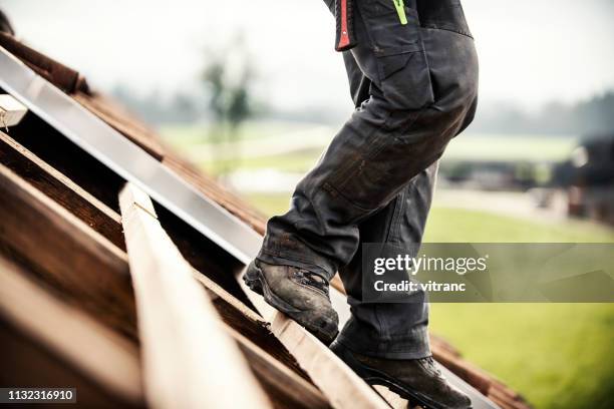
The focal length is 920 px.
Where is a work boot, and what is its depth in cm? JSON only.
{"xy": [296, 296], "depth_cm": 239.9}
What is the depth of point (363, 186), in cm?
247.1
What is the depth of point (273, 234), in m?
2.505
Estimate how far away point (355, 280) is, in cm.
263.9
